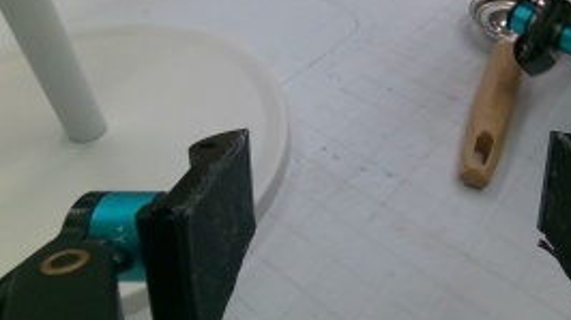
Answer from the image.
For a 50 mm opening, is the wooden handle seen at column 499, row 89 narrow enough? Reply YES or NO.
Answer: YES
